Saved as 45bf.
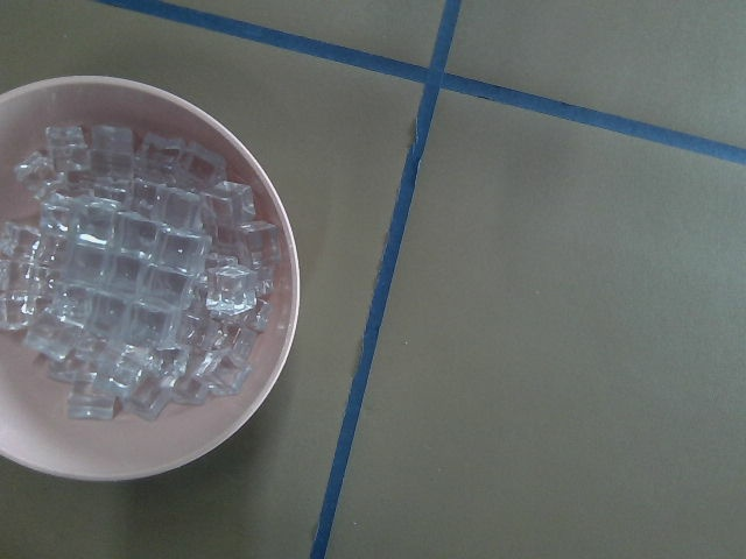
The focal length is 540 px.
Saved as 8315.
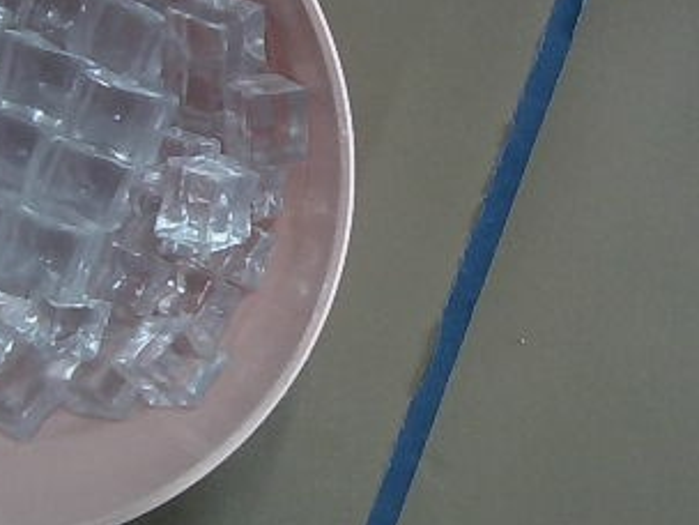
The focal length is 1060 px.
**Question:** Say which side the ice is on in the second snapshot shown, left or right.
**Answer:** left

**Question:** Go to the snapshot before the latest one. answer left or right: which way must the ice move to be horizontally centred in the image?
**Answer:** right

